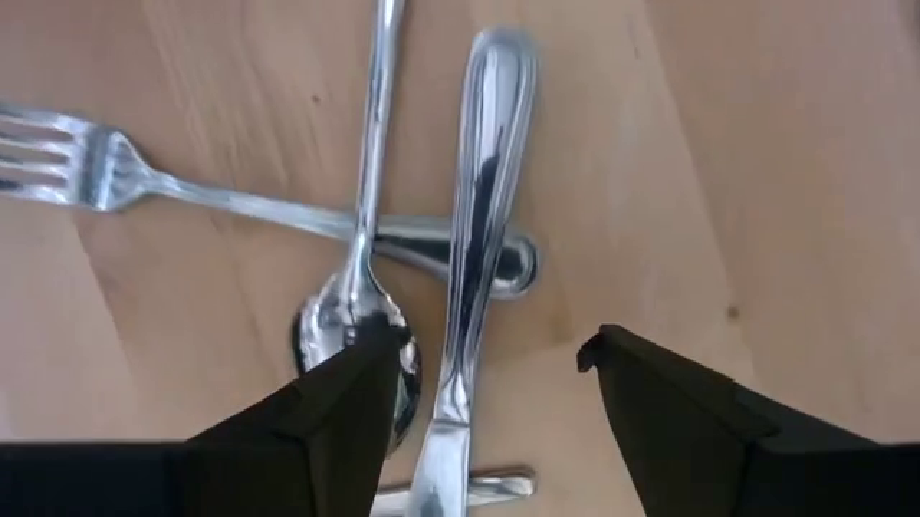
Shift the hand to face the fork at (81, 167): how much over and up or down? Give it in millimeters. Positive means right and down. -128, -35
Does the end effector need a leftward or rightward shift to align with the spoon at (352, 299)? left
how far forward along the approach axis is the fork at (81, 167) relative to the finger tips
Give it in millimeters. 47
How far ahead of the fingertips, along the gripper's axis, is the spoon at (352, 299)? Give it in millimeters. 28
